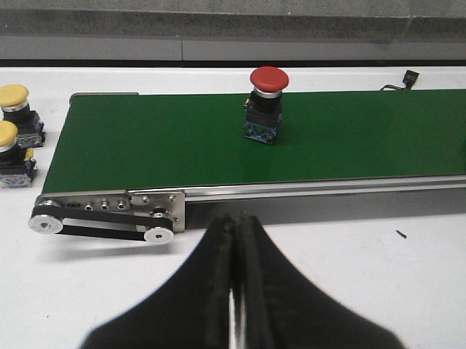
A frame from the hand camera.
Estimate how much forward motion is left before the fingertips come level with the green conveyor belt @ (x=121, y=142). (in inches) 10.5 inches.
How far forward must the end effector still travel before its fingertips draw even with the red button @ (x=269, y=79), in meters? 0.258 meters.
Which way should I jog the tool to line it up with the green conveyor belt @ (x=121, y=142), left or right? Left.
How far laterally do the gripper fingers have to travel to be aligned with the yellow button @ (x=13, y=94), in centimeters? 24.8 centimeters left.
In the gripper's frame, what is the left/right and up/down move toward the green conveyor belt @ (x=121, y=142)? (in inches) 4.5 inches left / 1.7 inches down.
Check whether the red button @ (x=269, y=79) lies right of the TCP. Yep.
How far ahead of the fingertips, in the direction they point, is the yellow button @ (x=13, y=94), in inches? 12.6 inches.
